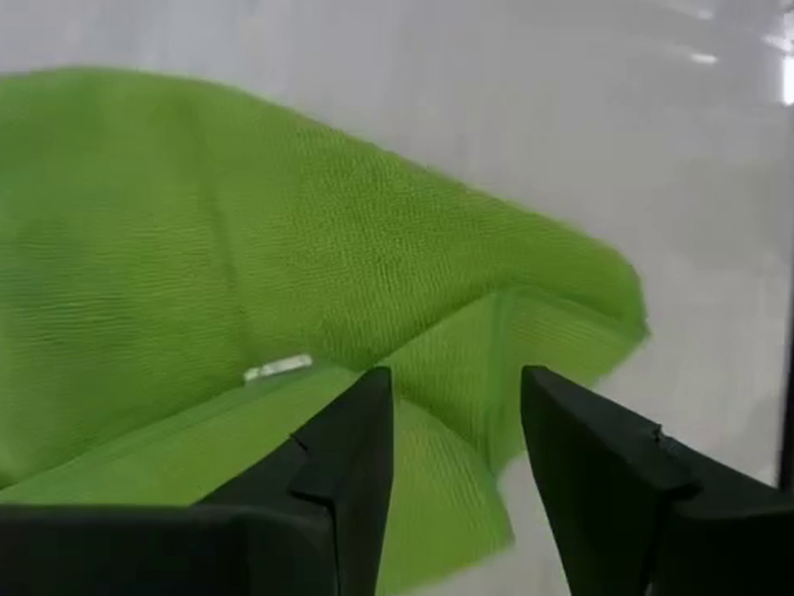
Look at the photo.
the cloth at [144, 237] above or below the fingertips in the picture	Above.
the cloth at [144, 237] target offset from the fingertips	0.090m to the left, 0.019m up, 0.064m forward.
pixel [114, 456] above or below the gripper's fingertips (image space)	Below.
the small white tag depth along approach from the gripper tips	0.063m.
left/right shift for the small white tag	0.047m to the left.
